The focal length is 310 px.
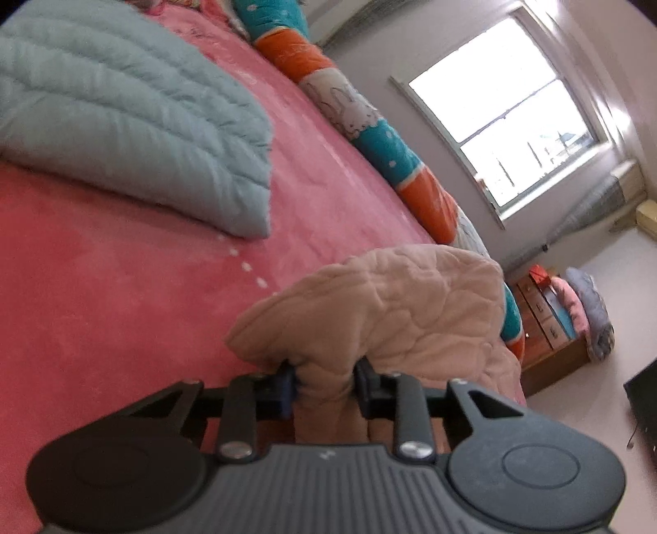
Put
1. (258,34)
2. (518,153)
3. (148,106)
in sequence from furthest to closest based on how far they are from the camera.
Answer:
(518,153), (258,34), (148,106)

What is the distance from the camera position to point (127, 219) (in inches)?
6.50

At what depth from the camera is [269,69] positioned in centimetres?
65.9

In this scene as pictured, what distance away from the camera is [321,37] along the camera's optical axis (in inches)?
63.65

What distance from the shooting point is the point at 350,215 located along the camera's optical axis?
0.443 m

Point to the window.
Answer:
(505,111)

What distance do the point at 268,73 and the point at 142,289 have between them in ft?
2.346

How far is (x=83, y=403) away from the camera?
0.095 metres

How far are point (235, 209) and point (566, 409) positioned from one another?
2.010m

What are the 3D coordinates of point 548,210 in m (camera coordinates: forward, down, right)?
(1.985, -0.652, 1.812)

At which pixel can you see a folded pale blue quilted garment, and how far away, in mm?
(122,115), 136 mm

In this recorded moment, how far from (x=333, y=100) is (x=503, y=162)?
1.900 metres

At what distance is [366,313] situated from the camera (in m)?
0.134

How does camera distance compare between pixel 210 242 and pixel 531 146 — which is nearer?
pixel 210 242

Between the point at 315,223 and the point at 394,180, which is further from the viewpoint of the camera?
the point at 394,180

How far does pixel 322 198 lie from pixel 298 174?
1.82 inches

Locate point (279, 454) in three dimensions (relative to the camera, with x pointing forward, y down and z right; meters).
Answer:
(0.061, 0.036, -0.010)

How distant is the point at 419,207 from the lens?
0.901 metres

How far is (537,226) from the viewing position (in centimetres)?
207.4
